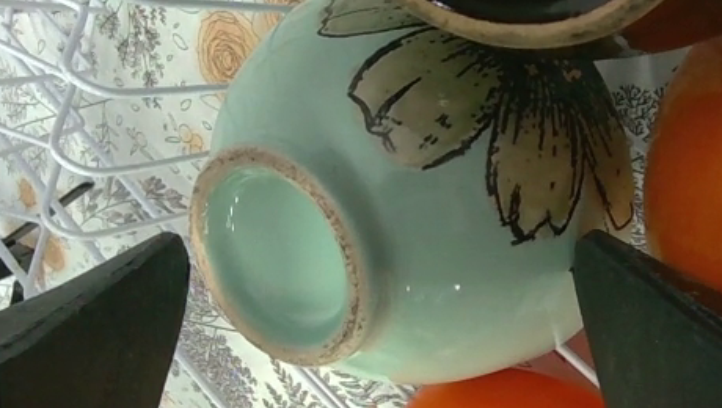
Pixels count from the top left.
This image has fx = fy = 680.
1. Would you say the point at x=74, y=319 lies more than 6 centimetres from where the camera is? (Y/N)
Y
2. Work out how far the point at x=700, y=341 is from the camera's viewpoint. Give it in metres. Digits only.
0.091
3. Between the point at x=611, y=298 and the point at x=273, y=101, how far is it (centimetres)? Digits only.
8.0
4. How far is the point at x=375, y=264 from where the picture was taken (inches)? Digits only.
5.4
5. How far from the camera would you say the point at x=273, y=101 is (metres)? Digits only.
0.147
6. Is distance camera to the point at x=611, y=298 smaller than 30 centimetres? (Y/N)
Y
